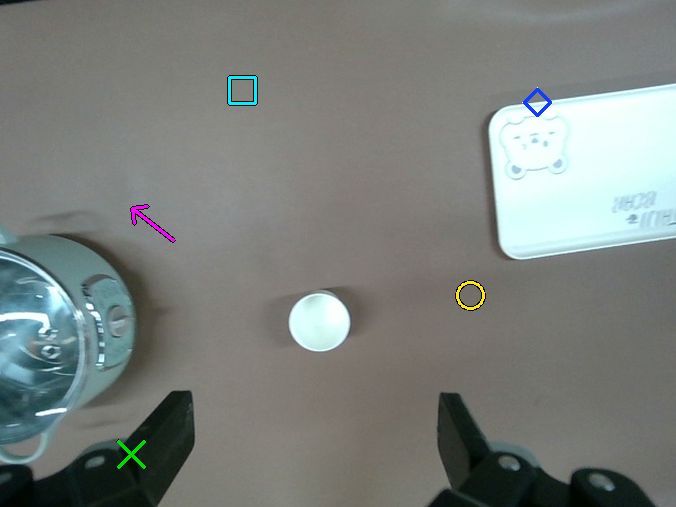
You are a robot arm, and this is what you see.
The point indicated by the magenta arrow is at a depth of 60.7 cm.
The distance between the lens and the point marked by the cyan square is 59.3 cm.
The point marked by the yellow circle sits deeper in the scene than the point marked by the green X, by 51.1 cm.
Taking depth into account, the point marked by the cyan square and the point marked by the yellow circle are 44.8 cm apart.
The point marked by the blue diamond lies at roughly 59.8 cm from the camera.
